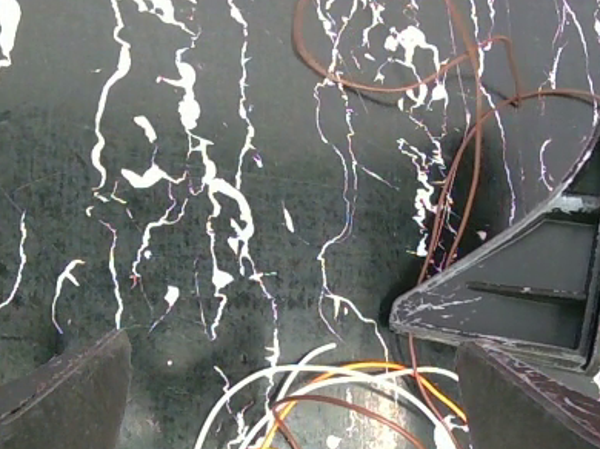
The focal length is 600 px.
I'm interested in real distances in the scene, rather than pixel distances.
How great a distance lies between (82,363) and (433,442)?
0.626 feet

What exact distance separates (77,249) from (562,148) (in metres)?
0.254

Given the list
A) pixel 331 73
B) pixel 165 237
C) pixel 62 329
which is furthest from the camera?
pixel 331 73

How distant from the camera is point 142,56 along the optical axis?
0.251 meters

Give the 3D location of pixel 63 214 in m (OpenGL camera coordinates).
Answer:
(-0.088, 0.004, -0.225)

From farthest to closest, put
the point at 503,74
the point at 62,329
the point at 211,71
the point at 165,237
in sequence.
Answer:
the point at 503,74 → the point at 211,71 → the point at 165,237 → the point at 62,329

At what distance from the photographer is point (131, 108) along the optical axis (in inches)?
9.61

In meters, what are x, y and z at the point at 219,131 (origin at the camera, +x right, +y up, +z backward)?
(-0.034, 0.039, -0.256)

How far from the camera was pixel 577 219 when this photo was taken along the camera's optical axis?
0.228 meters

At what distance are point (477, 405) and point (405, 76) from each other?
0.687ft

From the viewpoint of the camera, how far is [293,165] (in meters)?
0.265

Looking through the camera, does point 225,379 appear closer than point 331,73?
Yes

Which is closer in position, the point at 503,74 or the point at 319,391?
the point at 319,391

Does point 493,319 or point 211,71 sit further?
point 211,71

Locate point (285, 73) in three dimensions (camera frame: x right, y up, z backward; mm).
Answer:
(-7, 67, -274)

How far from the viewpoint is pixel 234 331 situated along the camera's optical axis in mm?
239

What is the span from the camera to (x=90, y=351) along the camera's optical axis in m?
0.126

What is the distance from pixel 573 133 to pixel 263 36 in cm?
18.1

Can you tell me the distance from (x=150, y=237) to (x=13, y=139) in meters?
0.061

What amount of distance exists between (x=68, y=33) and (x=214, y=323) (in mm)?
128

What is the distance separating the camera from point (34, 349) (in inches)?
8.28

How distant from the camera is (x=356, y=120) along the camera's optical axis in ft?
0.928

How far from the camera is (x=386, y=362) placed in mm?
260
